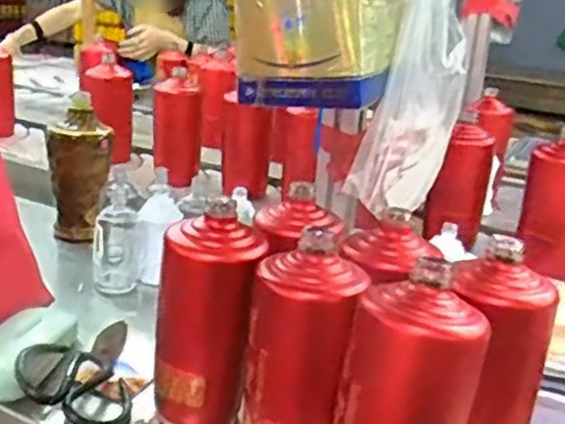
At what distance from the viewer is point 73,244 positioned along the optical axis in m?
0.940

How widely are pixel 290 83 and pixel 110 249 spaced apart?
32.8 centimetres

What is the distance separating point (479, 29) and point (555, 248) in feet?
1.728

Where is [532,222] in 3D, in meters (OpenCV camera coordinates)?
(0.334, 0.013, 0.901)

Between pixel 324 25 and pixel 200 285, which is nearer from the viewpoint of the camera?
pixel 200 285

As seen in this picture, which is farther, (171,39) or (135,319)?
(171,39)

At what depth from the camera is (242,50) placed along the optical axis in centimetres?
62.0

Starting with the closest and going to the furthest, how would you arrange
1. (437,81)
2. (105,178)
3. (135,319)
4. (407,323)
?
(407,323) → (437,81) → (135,319) → (105,178)

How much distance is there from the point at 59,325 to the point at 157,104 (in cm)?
53.7

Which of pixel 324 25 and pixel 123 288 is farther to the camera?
pixel 123 288

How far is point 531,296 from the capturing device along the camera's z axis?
475 mm

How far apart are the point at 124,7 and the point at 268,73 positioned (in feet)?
5.902

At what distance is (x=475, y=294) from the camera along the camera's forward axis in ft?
1.563

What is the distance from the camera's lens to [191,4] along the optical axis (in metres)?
2.098

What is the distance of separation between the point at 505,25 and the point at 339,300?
1.056 m

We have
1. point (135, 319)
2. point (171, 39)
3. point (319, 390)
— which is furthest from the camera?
point (171, 39)

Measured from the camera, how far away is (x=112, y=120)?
122.4cm

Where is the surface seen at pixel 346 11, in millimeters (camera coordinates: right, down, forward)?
(57, -180, 596)

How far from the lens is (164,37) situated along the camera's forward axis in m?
2.017

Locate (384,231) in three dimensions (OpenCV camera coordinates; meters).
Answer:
(0.082, 0.016, 0.543)

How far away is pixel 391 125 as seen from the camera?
688mm

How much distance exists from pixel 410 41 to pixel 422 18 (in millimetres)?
26

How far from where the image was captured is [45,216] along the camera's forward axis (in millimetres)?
1023
